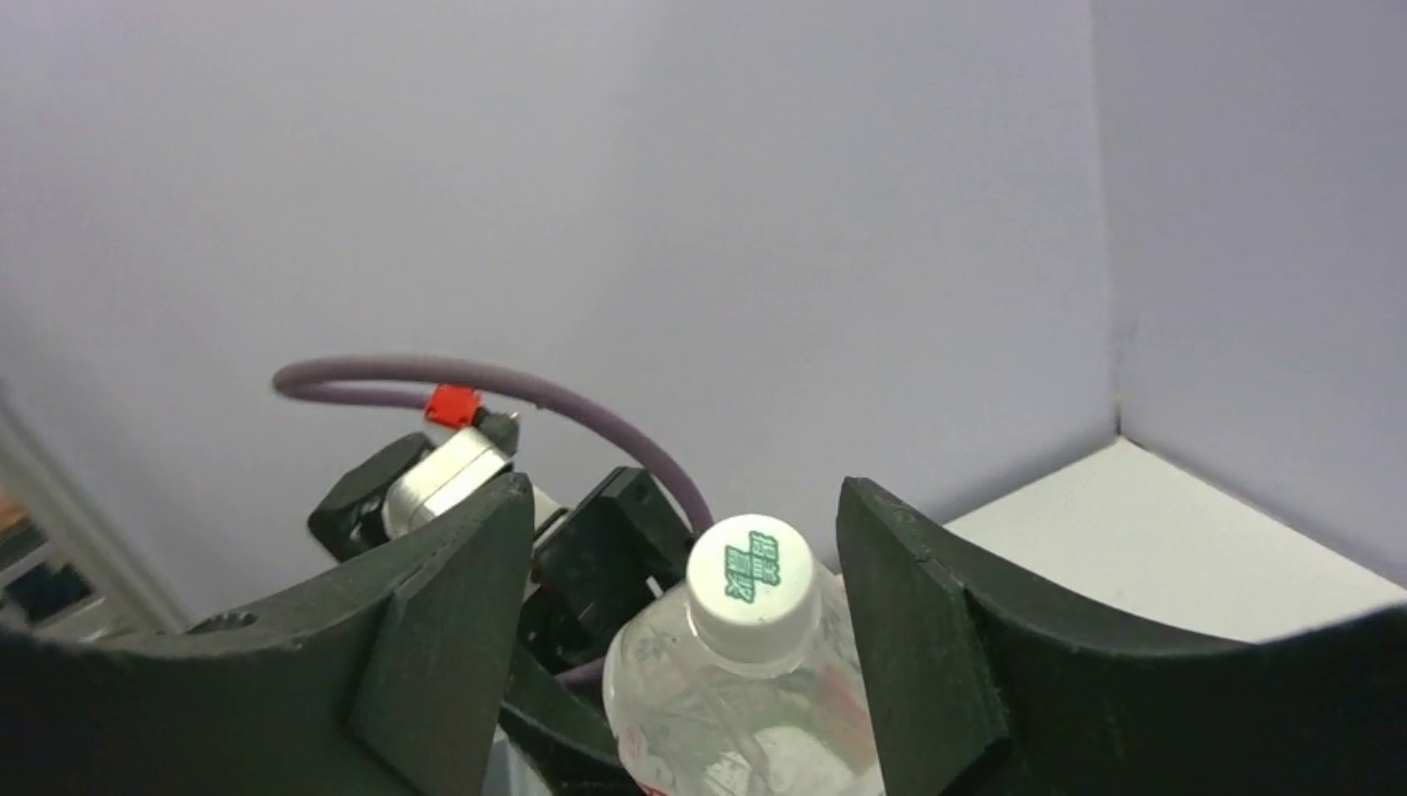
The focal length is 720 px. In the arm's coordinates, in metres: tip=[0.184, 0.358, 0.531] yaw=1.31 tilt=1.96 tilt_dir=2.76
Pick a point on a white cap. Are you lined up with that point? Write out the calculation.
White cap: pixel (754, 606)
Going straight down, the gripper lands at: (730, 613)
Offset right in the image ≈ 0.006 m
Offset up in the image ≈ 0.001 m
Image right, in the arm's axes = (cos(yaw), sin(yaw)) = (cos(1.31), sin(1.31)) = (0.258, 0.966)
Image up, in the arm's axes = (-sin(yaw), cos(yaw)) = (-0.966, 0.258)
Move = offset right × image right + offset up × image up = 0.006 × (0.258, 0.966) + 0.001 × (-0.966, 0.258) = (0.001, 0.006) m
Target = tip + move = (0.184, 0.358) + (0.001, 0.006) = (0.185, 0.364) m
Length of the move = √(0.001² + 0.006²) = 0.006 m
Lined up (within 0.02 m)? 0.006 < 0.02, so yes
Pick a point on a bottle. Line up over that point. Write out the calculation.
Bottle: pixel (730, 687)
Going straight down, the gripper lands at: (730, 613)
Offset right in the image ≈ -0.008 m
Offset up in the image ≈ 0.007 m, after correcting for the viewing angle (in raw pixels, the point is below the landing spot)
Image right, in the arm's axes = (cos(yaw), sin(yaw)) = (cos(1.31), sin(1.31)) = (0.258, 0.966)
Image up, in the arm's axes = (-sin(yaw), cos(yaw)) = (-0.966, 0.258)
Move = offset right × image right + offset up × image up = -0.008 × (0.258, 0.966) + 0.007 × (-0.966, 0.258) = (-0.009, -0.006) m
Target = tip + move = (0.184, 0.358) + (-0.009, -0.006) = (0.175, 0.352) m
Length of the move = √((-0.009)² + (-0.006)²) = 0.011 m
Lined up to begin with (within 0.02 m)? 0.011 < 0.02, so yes
